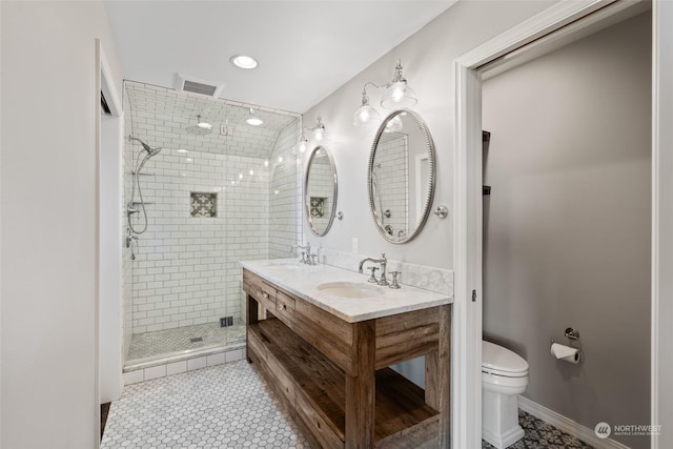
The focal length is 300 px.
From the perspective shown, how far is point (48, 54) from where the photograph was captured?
0.85 meters

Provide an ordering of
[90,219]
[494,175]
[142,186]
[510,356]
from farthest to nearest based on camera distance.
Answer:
1. [142,186]
2. [494,175]
3. [510,356]
4. [90,219]

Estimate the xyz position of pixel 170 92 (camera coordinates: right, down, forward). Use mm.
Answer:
(-1442, -1153, 2633)

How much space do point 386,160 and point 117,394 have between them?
2.56 metres

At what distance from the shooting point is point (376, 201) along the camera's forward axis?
2078mm

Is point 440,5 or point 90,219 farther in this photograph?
point 440,5

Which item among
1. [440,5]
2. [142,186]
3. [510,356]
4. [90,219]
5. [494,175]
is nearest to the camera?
[90,219]

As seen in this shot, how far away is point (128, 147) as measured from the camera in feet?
9.02

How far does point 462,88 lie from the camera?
1.52 m

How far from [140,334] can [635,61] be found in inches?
175

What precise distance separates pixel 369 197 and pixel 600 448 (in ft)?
6.53

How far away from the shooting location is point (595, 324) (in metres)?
1.79

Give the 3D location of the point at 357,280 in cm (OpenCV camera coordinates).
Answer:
(14, 37, 200)

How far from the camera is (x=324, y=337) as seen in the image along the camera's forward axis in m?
1.47

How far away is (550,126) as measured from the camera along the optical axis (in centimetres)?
201

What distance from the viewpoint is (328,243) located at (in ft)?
8.65

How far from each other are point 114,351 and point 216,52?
7.35 feet

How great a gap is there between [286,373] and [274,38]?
82.7 inches

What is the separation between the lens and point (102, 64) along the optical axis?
1508 mm

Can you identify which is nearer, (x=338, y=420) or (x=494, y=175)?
(x=338, y=420)

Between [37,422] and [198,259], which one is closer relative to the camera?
[37,422]

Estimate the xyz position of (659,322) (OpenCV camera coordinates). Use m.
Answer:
(1.00, 0.30, 0.94)

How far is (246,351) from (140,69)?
8.19 ft
